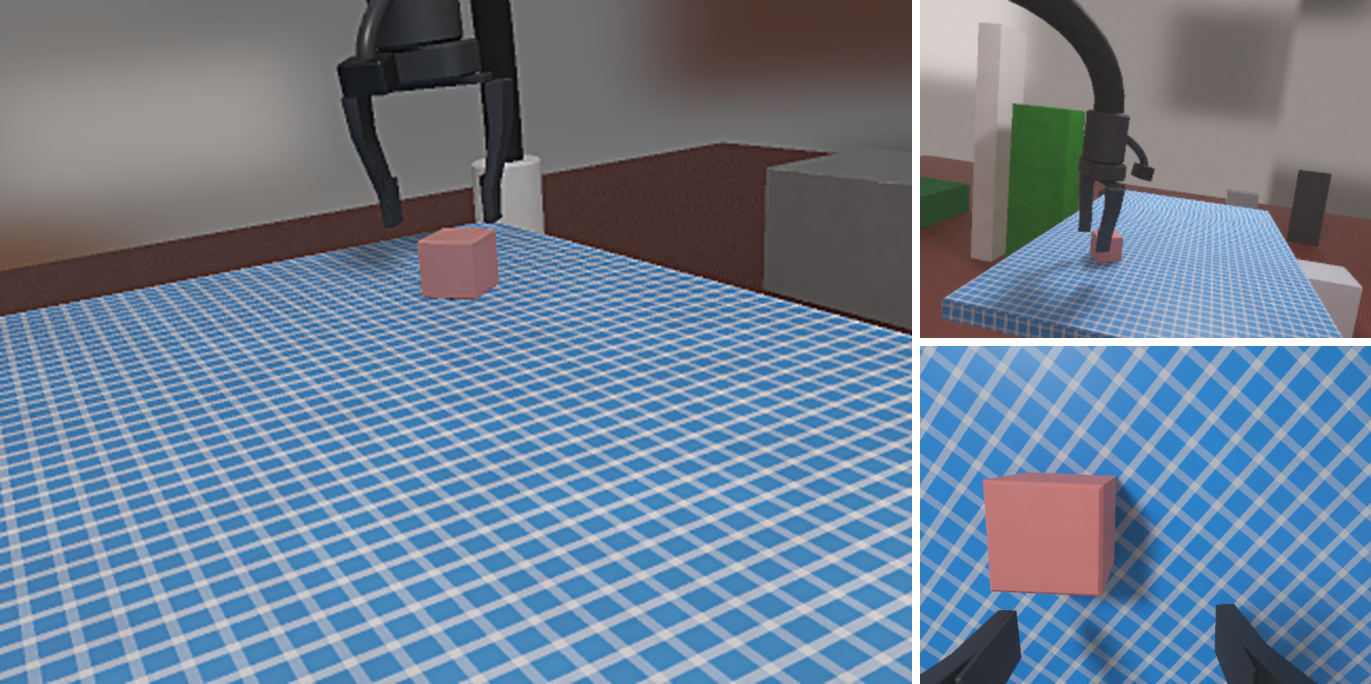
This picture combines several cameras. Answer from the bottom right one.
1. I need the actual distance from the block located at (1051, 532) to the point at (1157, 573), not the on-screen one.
0.070 meters
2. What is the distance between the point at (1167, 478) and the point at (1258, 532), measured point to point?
0.056 meters
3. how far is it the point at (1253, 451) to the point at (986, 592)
0.162 meters
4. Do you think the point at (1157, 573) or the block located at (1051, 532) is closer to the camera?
the block located at (1051, 532)
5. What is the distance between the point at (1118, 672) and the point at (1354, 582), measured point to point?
0.142 meters
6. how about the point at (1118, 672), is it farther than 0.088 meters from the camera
yes
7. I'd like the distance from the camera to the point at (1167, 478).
0.151 meters
